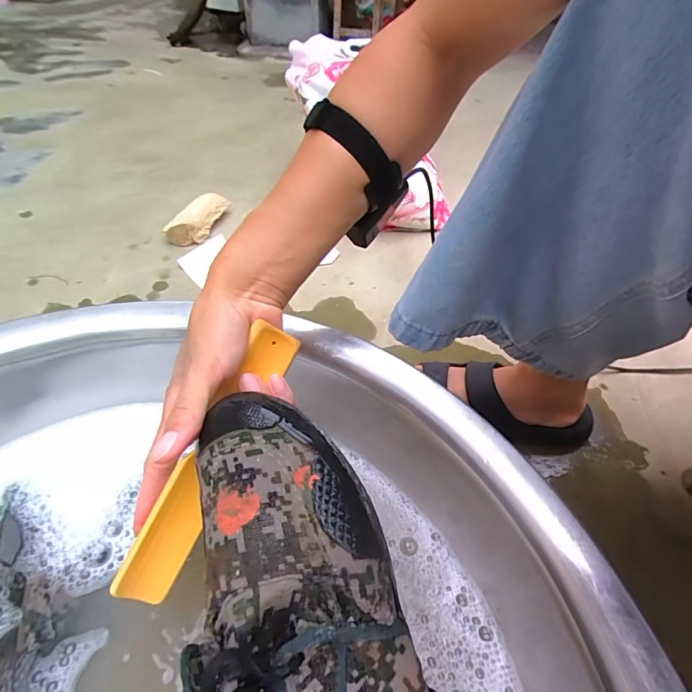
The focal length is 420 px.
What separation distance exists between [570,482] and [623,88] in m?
0.46

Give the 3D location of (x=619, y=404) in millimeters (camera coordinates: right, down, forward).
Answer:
(392, 84, 600)

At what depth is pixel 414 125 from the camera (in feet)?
1.04

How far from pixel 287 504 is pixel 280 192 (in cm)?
22.1

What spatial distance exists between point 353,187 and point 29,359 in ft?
1.13

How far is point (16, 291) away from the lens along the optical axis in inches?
27.87

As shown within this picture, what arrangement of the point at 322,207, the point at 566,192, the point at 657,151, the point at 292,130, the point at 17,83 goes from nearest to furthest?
1. the point at 657,151
2. the point at 566,192
3. the point at 322,207
4. the point at 292,130
5. the point at 17,83

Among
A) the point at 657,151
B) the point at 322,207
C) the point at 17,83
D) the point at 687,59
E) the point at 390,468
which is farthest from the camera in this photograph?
the point at 17,83

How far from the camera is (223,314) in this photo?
287mm

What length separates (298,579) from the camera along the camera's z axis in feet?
0.74

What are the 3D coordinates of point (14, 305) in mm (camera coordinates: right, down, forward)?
(-543, -67, 686)

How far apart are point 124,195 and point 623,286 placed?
39.88 inches

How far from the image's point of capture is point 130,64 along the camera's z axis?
5.244 feet

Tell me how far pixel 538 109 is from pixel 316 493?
248 mm

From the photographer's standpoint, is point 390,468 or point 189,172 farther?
point 189,172

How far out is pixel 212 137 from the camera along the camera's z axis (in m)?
1.19

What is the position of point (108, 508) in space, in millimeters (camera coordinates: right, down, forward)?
(-212, 145, 374)

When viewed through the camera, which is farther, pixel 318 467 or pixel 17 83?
pixel 17 83

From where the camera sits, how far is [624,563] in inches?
17.75

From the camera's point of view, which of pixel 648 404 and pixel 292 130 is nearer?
pixel 648 404

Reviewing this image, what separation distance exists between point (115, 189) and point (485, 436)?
3.380 feet

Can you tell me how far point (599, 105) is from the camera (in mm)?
223

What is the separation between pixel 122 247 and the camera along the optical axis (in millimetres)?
815
